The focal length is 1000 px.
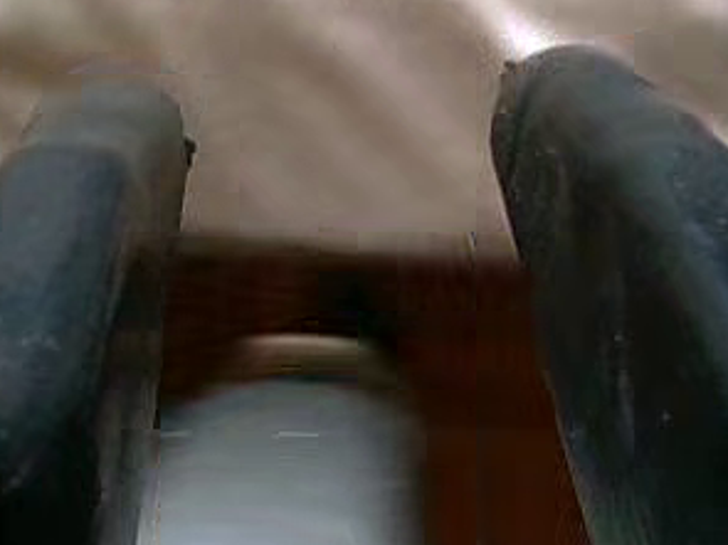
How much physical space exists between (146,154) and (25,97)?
189mm

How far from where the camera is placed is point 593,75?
0.086 metres

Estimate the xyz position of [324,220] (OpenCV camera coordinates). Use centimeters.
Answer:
(-1.1, -1.4, 26.1)

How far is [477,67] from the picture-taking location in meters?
0.233

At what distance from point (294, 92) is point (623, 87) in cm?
16.6

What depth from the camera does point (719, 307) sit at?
6.1 centimetres

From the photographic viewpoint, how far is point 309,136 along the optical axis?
0.247m

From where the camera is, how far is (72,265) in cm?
6.1

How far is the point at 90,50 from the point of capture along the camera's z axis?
0.782 feet

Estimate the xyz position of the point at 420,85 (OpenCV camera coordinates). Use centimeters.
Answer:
(1.3, -4.5, 23.7)

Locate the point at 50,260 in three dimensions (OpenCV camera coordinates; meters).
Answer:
(-0.020, -0.001, 0.061)

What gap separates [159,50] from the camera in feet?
0.777

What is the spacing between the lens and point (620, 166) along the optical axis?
0.071m

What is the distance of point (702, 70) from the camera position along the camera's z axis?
0.228m
